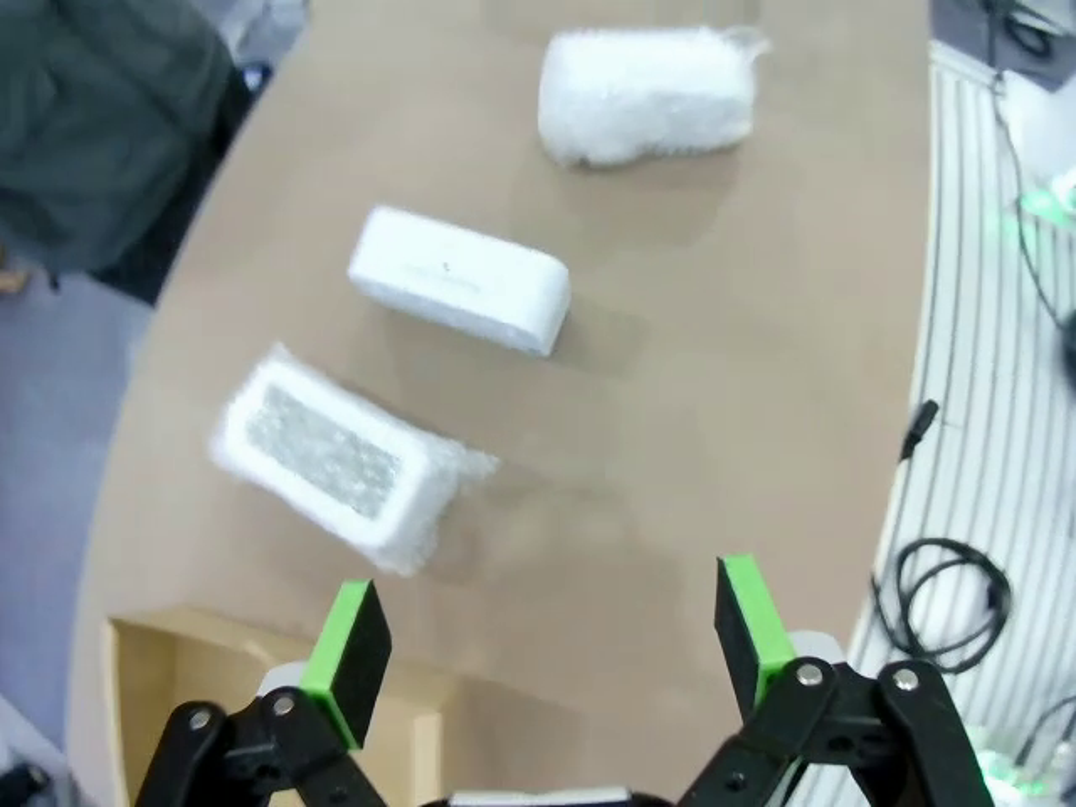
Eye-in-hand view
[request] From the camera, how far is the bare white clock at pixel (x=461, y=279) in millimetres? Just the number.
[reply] 353
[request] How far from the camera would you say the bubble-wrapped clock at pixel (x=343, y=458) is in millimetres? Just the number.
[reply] 358
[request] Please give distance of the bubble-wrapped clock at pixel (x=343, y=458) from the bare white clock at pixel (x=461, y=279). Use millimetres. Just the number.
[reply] 129
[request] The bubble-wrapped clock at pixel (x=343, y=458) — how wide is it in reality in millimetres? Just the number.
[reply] 81
